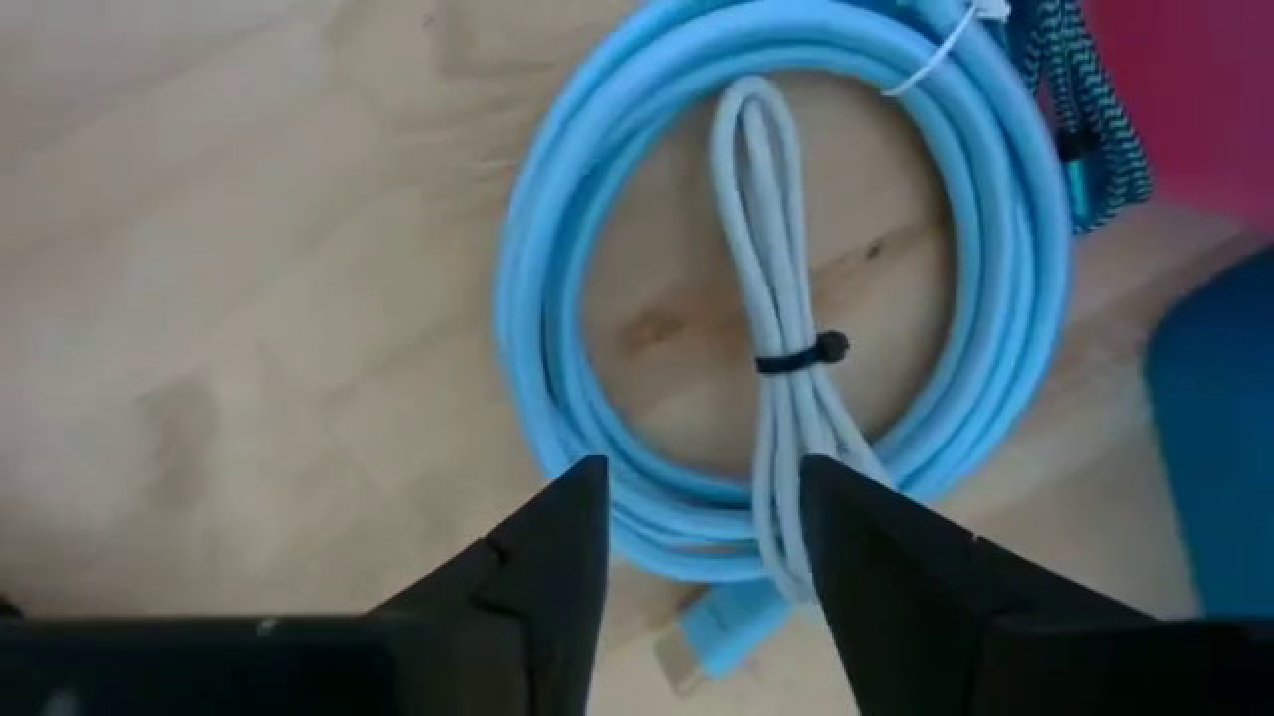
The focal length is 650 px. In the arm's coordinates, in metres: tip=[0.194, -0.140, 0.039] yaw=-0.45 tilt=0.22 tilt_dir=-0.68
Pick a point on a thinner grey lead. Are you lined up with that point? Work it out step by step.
Thinner grey lead: pixel (783, 378)
Where the gripper would land: (643, 369)
Error right in the image ~ 0.025 m
Error up in the image ~ 0.005 m
Image right, in the arm's axes = (cos(yaw), sin(yaw)) = (cos(-0.45), sin(-0.45)) = (0.900, -0.435)
Image up, in the arm's axes = (-sin(yaw), cos(yaw)) = (0.435, 0.900)
Move = error right * image right + error up * image up = 0.025 * (0.900, -0.435) + 0.005 * (0.435, 0.900) = (0.025, -0.006) m
Target = tip + move = (0.194, -0.140) + (0.025, -0.006) = (0.219, -0.146) m
Distance to move = sqrt(0.025**2 + (-0.006)**2) = 0.026 m
Lined up (within 0.02 m)? 0.026 >= 0.02, so no
